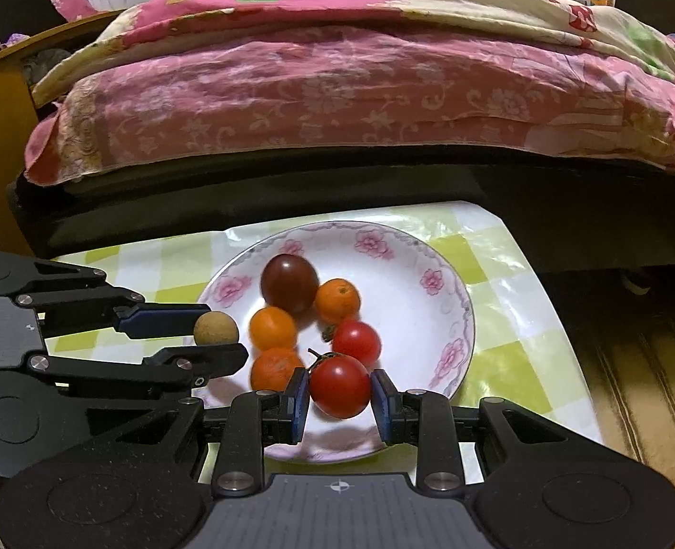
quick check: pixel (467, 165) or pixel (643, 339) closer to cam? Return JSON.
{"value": "pixel (467, 165)"}

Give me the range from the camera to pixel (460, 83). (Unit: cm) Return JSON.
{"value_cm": 26.2}

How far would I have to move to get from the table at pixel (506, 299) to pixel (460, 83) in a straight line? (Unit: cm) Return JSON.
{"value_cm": 18.7}

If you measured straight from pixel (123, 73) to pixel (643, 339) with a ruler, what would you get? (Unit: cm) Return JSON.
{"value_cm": 90.1}

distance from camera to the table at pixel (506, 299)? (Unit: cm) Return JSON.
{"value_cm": 24.3}

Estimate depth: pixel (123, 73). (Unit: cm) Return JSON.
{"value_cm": 27.2}

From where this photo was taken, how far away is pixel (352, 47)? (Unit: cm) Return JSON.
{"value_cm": 26.3}

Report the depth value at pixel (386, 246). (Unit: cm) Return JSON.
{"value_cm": 26.3}

